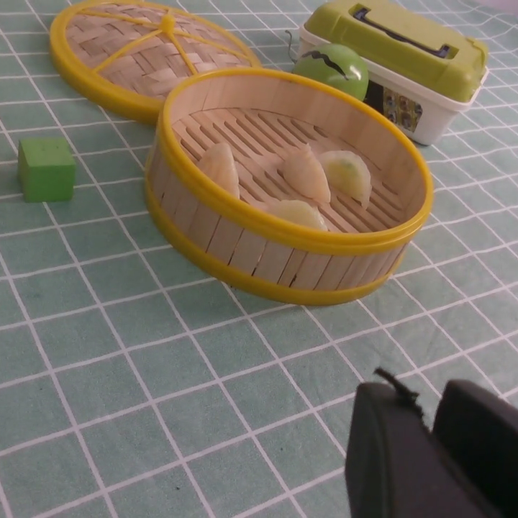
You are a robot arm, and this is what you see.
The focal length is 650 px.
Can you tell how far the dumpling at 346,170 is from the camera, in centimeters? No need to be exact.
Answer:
54 centimeters
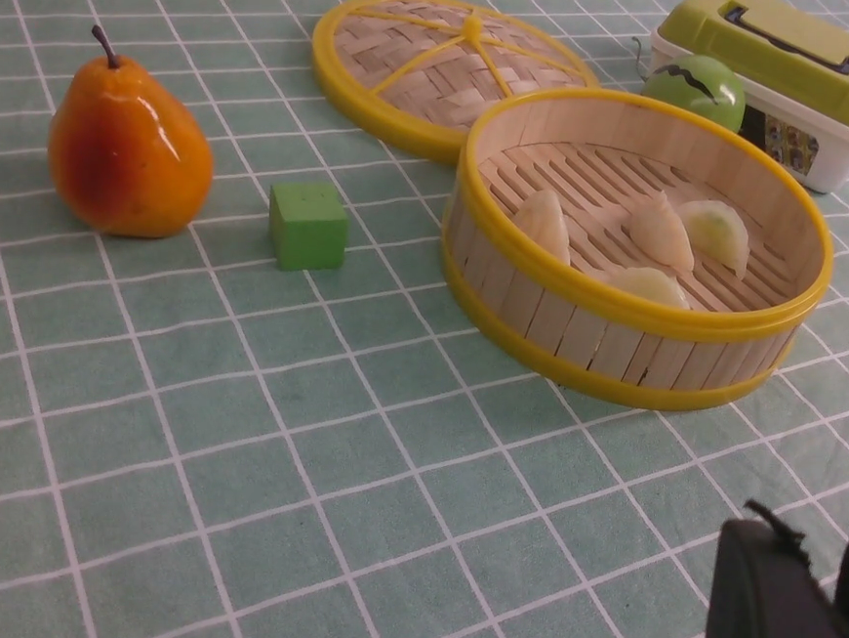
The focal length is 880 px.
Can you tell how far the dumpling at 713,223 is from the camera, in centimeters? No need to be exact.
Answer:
54 centimeters
